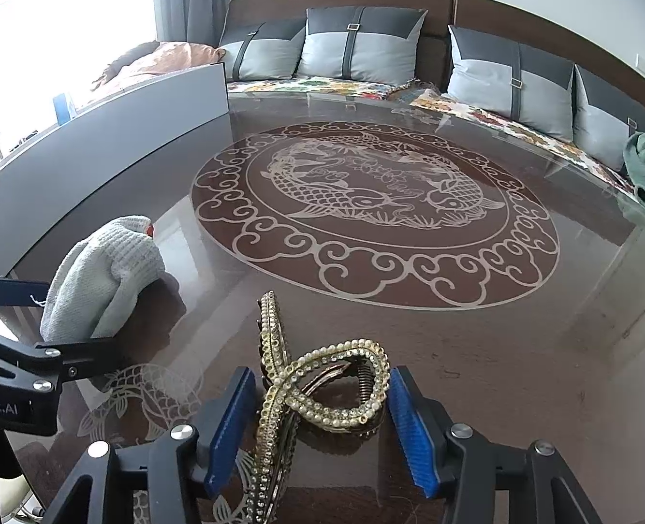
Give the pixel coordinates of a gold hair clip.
(314,382)
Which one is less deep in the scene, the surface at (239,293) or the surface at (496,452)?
surface at (496,452)
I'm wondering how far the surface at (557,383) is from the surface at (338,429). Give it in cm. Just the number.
12.6
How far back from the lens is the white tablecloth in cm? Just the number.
No white tablecloth visible.
